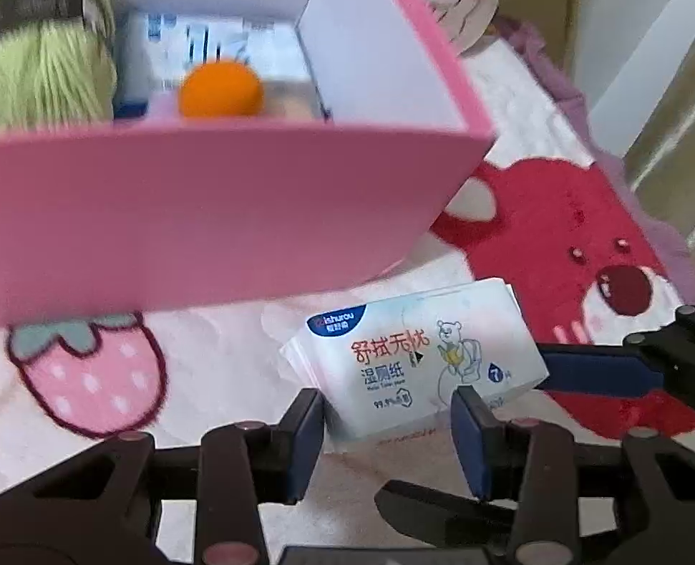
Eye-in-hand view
Ranking point (x=528, y=440) and point (x=49, y=157) by distance from the camera, which comes out farther? Format: JSON
Answer:
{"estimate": "point (x=49, y=157)"}
I'd like the distance from the camera to point (x=136, y=485). Give it in mm. Format: JSON
Answer:
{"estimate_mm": 78}
Estimate the true distance between point (x=623, y=365) and point (x=552, y=298). Give it in mm. Format: JSON
Answer:
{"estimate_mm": 119}
So how far away from us is point (x=527, y=434) in this picture? Give it in mm. Format: JSON
Answer:
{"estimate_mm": 98}
How far is point (x=623, y=365) from where the picture was taken? Give it in mm. Format: JSON
Answer:
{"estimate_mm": 162}
